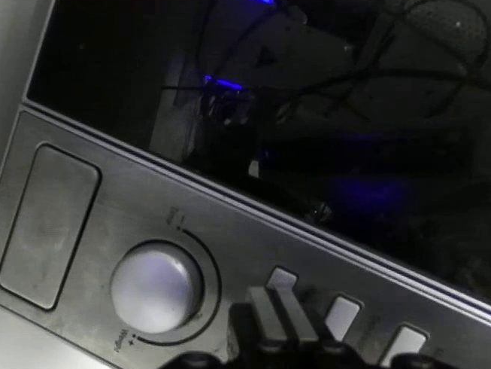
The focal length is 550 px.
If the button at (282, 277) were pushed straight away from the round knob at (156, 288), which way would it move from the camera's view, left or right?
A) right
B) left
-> A
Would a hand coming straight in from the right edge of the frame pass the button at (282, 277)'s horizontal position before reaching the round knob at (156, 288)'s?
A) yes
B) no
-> A
